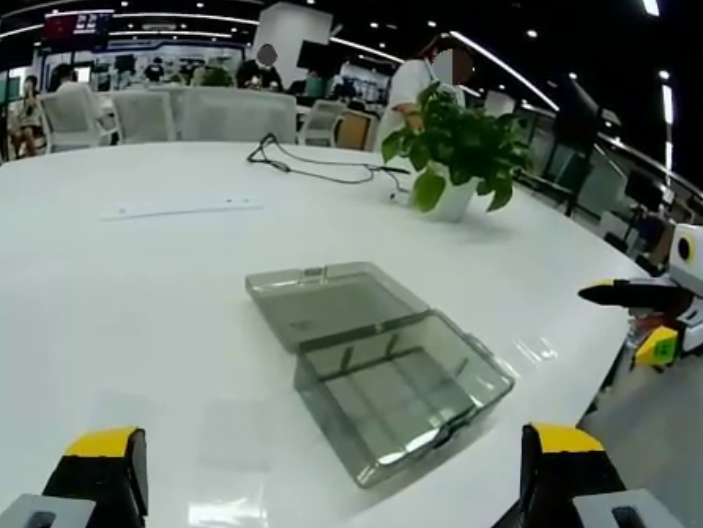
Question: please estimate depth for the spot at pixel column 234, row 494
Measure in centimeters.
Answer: 16.5cm

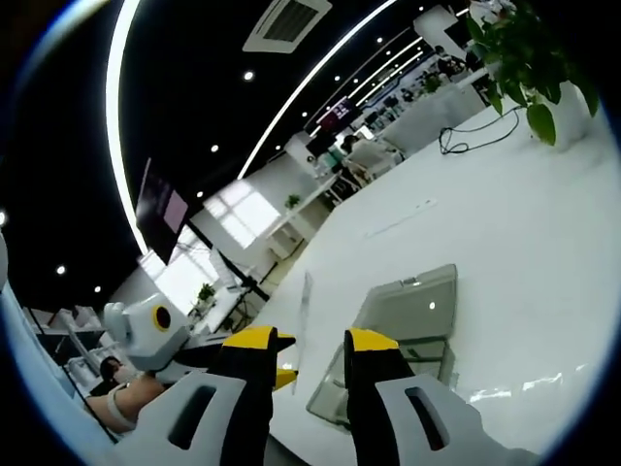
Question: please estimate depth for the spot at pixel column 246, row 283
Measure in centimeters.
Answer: 102.7cm

